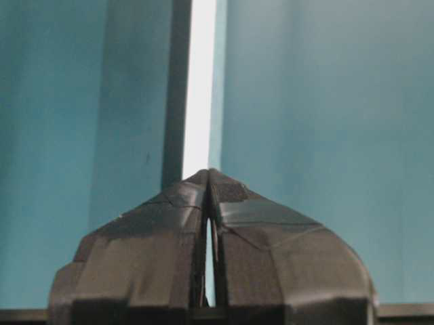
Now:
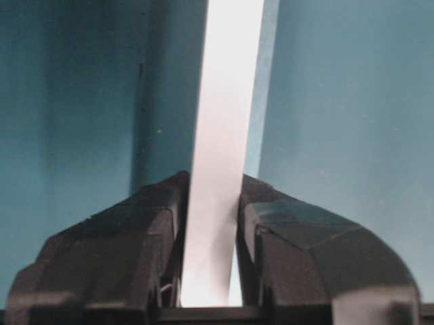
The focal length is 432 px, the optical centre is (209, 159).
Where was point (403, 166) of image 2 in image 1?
[304, 199]
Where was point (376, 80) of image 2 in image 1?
[281, 151]
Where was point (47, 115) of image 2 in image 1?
[96, 175]
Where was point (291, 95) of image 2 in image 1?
[234, 160]
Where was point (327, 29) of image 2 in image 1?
[252, 124]
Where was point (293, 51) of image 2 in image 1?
[234, 136]
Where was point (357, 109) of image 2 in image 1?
[272, 167]
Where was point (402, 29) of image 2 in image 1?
[292, 123]
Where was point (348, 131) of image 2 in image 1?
[269, 179]
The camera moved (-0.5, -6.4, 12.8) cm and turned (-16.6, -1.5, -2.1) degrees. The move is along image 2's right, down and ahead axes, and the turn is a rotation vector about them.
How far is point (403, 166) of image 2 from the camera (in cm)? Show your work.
In image 1: (304, 199)
Lens distortion: small
Corrected for the turn = (304, 199) rotated by (16.6, 1.5, 2.1) degrees = (318, 76)
Shift in y = 76 − 166 = -90 px
Pixels from centre = 76 − 159 = -83 px
Depth = (focal length × move down − pixels from centre × move ahead) ÷ shift = (432 × (-6.4) − (-83) × 12.8) ÷ (-90) = (-2764.8 − (-1062.4)) ÷ (-90) = -1702.4 ÷ (-90) = 18.9 cm
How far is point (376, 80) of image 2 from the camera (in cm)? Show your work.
In image 1: (281, 151)
Lens distortion: small
Corrected for the turn = (281, 151) rotated by (16.6, 1.5, 2.1) degrees = (299, 24)
Shift in x = 299 − 376 = -77 px
Pixels from centre = 299 − 209 = 90 px
Depth = (focal length × move right − pixels from centre × move ahead) ÷ shift = (432 × (-0.5) − 90 × 12.8) ÷ (-77) = (-216 − 1152) ÷ (-77) = -1368 ÷ (-77) = 17.8 cm
